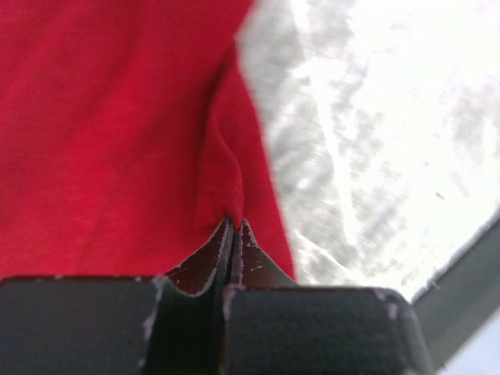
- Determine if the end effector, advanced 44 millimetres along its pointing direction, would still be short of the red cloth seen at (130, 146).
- No
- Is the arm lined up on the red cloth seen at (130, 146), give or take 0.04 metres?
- No
